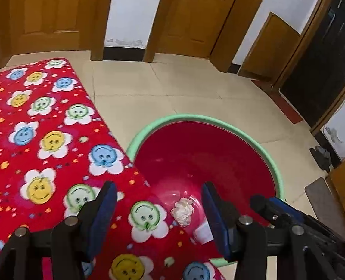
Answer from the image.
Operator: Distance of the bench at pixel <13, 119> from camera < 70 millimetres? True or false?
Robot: false
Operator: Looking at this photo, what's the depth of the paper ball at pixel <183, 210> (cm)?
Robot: 38.9
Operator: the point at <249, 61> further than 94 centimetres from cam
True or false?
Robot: true
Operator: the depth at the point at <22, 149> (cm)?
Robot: 14.8
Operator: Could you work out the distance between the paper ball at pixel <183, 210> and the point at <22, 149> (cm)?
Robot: 33.6
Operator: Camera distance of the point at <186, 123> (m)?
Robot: 0.316
